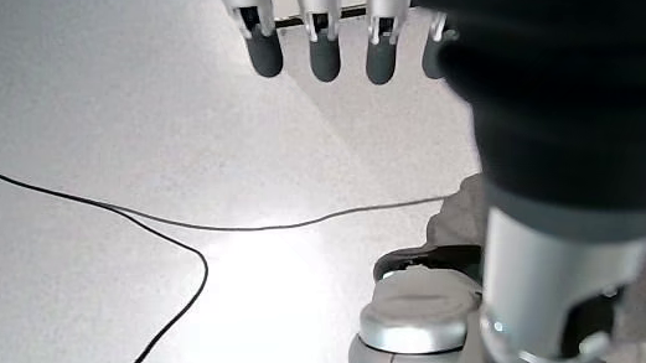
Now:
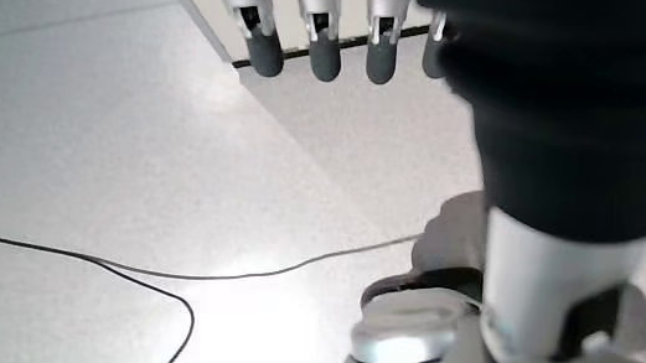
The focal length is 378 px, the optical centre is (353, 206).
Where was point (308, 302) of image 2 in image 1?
[322, 268]
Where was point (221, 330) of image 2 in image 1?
[240, 287]
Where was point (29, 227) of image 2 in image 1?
[64, 178]
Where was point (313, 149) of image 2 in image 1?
[334, 117]
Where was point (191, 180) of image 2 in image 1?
[215, 142]
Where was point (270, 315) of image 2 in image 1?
[286, 276]
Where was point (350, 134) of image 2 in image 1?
[372, 104]
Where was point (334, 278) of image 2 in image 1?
[348, 246]
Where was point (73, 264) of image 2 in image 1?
[106, 215]
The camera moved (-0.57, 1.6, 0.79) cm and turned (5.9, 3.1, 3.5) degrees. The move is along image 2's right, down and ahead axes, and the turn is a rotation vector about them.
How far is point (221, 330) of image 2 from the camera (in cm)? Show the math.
Same point in image 1: (240, 287)
Lens distortion: small
Without the rotation = (240, 287) rotated by (-5.9, -3.1, -3.5) degrees = (220, 338)
Shift in y = 338 - 330 = 8 px, too small to triangulate
Estimated depth ~ 55.9 cm
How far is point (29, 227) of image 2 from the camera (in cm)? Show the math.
Same point in image 1: (64, 178)
Lens distortion: small
Without the rotation = (64, 178) rotated by (-5.9, -3.1, -3.5) degrees = (30, 236)
Shift in y = 236 - 227 = 9 px, too small to triangulate
Estimated depth ~ 61.2 cm
